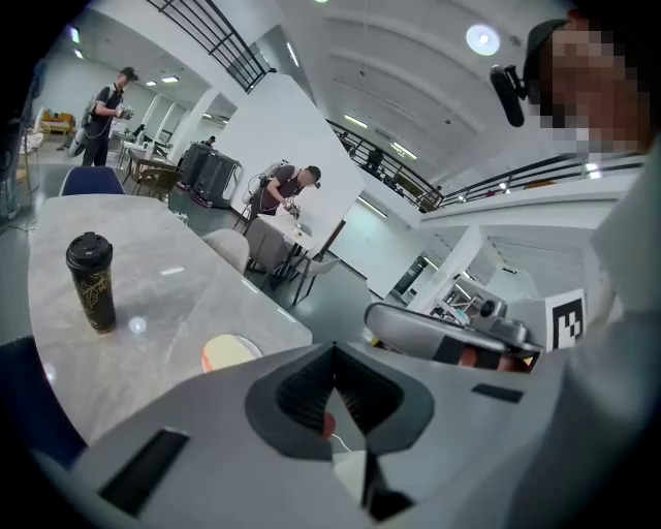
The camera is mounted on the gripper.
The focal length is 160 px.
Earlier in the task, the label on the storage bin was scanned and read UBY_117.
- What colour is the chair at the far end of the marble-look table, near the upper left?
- Dark blue
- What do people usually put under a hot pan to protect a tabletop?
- A trivet or heat mat
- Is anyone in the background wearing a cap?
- Yes
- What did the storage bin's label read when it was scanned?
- UBY_117
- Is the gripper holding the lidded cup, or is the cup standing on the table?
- Standing on the table
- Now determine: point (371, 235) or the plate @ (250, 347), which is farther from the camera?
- The farther one is point (371, 235).
